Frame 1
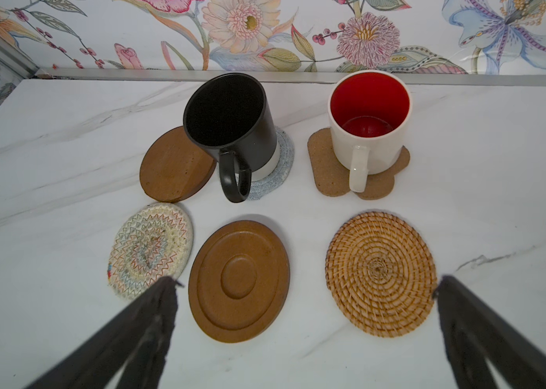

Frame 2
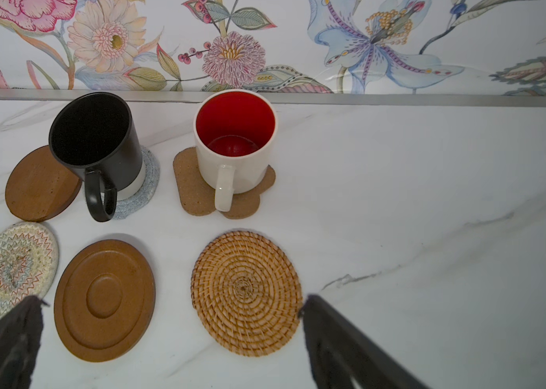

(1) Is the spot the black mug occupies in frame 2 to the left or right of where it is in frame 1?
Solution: Left.
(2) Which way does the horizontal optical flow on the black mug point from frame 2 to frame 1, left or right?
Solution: Right.
